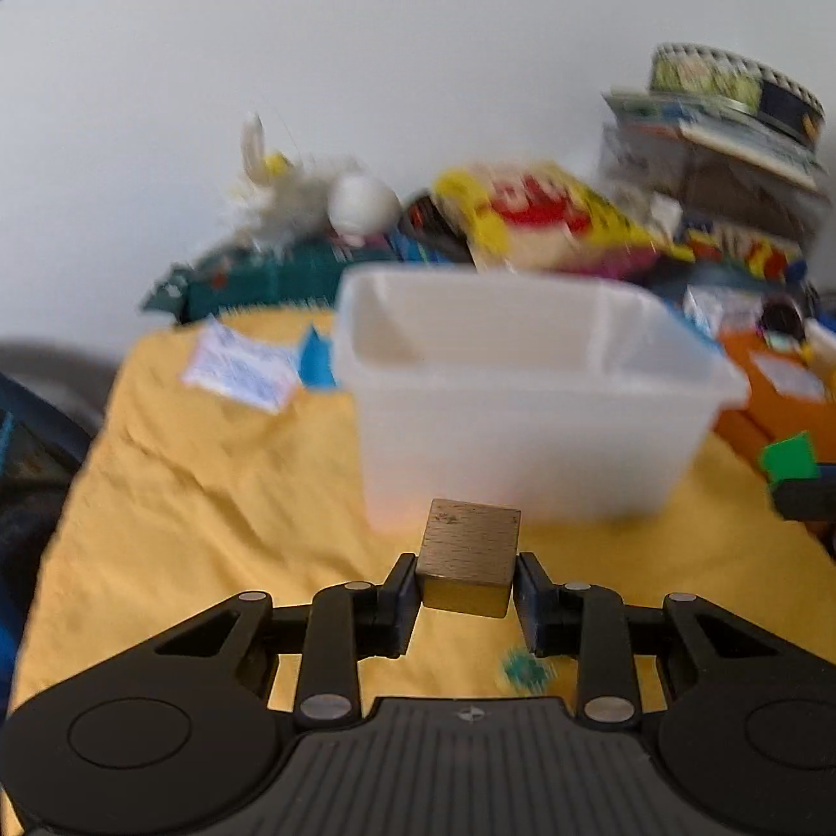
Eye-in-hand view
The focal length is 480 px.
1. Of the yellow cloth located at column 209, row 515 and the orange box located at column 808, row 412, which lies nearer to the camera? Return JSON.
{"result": "yellow cloth"}
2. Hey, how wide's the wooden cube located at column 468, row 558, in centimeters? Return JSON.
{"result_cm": 2.9}
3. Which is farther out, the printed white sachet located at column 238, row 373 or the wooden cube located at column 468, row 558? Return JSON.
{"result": "printed white sachet"}
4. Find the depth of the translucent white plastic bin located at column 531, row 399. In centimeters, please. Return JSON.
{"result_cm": 26.5}
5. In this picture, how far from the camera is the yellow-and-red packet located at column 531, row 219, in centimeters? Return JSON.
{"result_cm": 48.8}
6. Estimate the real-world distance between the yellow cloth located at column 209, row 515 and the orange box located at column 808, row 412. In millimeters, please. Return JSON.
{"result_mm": 524}
